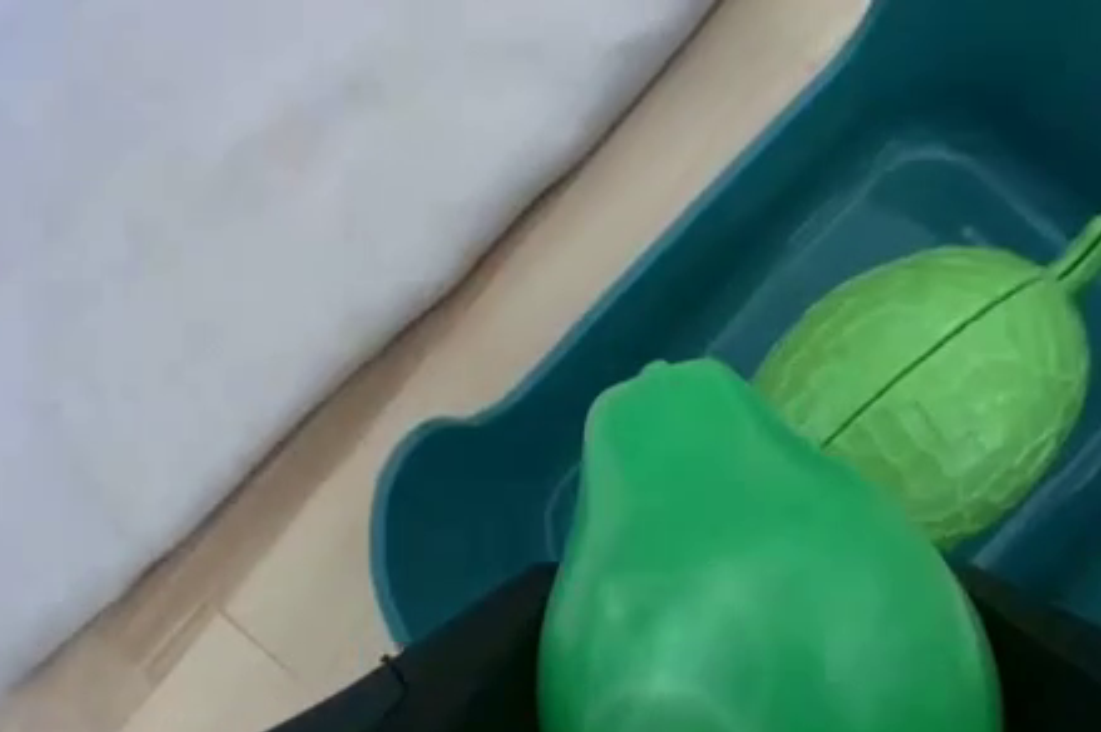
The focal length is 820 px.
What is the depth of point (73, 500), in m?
0.163
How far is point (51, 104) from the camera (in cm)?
17.0
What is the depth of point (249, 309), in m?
0.168
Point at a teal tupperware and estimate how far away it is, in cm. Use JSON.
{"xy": [974, 129], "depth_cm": 16.3}
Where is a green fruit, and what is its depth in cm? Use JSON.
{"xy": [924, 374], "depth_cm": 12.5}
